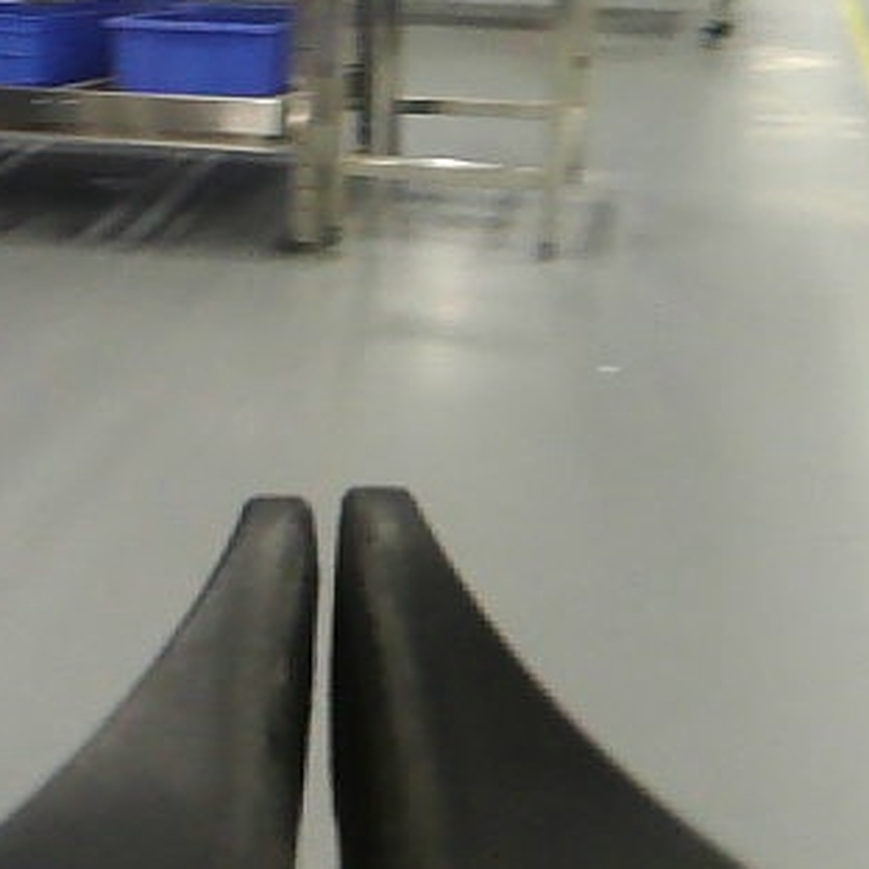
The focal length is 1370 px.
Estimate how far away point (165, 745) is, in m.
0.078
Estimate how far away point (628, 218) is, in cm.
307.2
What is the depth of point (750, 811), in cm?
137.9
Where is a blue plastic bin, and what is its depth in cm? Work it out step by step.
Position in the image: (207, 48)
Opposite edges: (115, 51), (291, 51)
Span in the image = 291 - 115 = 176 px
True span ≈ 35.2 cm
Depth = focal length × true span / span in the image = 1370 × 35.2 / 176 = 274.0 cm
